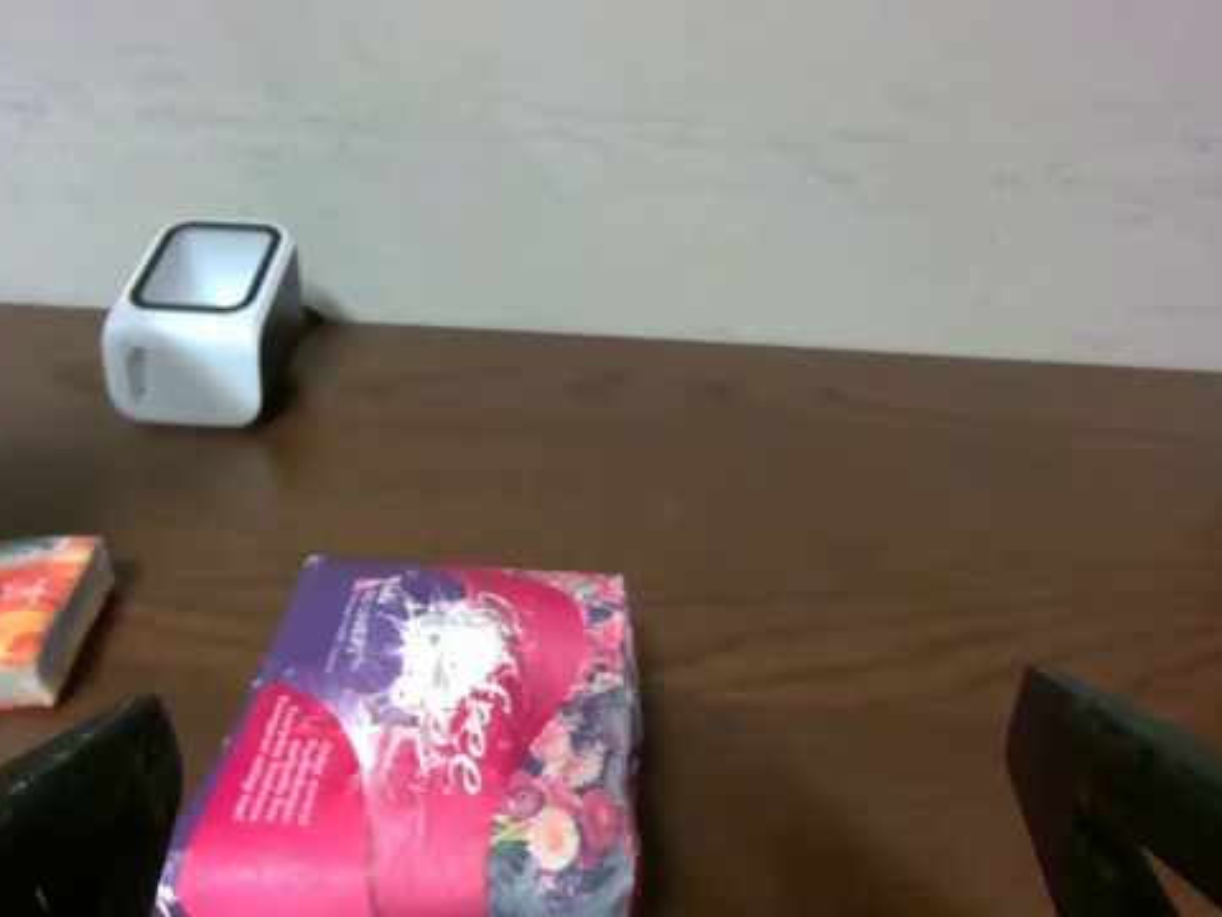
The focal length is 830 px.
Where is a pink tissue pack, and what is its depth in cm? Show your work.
Pixel: (416, 790)
Endpoints: (227, 737), (640, 737)
Apparent size = 640 - 227 = 413 px
True size ≈ 11.5 cm
Distance = focal length * true size / apparent size = 830 * 11.5 / 413 = 23.1 cm
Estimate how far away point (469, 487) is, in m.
0.432
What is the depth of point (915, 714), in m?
0.318
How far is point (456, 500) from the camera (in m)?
0.422
